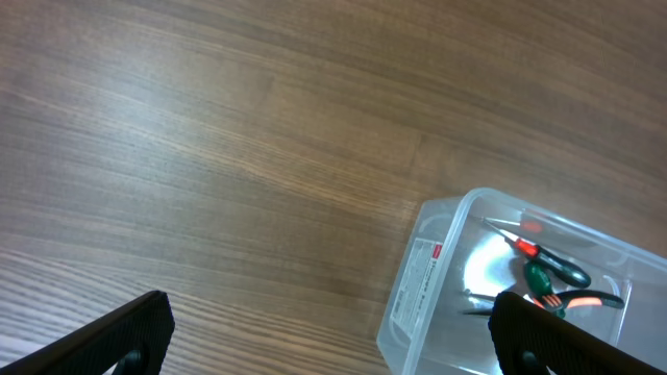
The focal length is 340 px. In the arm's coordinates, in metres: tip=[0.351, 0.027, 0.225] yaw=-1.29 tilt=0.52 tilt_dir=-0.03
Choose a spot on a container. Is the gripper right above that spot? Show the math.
Container: at (434, 340)
Spot straight below the gripper: (289, 232)
Gap right in the picture ≈ 0.153 m
Gap up in the picture ≈ -0.115 m
Picture right, in the arm's axes = (cos(yaw), sin(yaw)) = (cos(-1.29), sin(-1.29)) = (0.277, -0.961)
Picture up, in the arm's axes = (-sin(yaw), cos(yaw)) = (0.961, 0.277)
Move = gap right * picture right + gap up * picture up = 0.153 * (0.277, -0.961) + (-0.115) * (0.961, 0.277) = (-0.068, -0.179) m
Target = tip + move = (0.351, 0.027) + (-0.068, -0.179) = (0.283, -0.152) m
Distance to move = sqrt((-0.068)^2 + (-0.179)^2) = 0.191 m
Lined up (within 0.02 m)? 0.191 >= 0.02, so no
